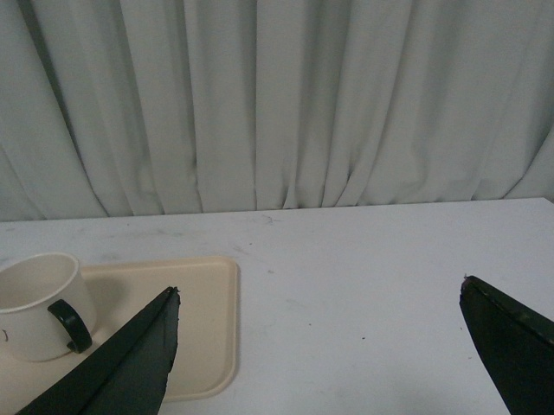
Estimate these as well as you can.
Operator: If the mug were nudged toward the picture's centre line, which way would it travel, right or left? Answer in JSON.
Robot: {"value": "right"}
Operator: To line up the gripper with the mug, which way, right or left, should the mug be moved in the camera's view? Answer in JSON.
Robot: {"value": "right"}
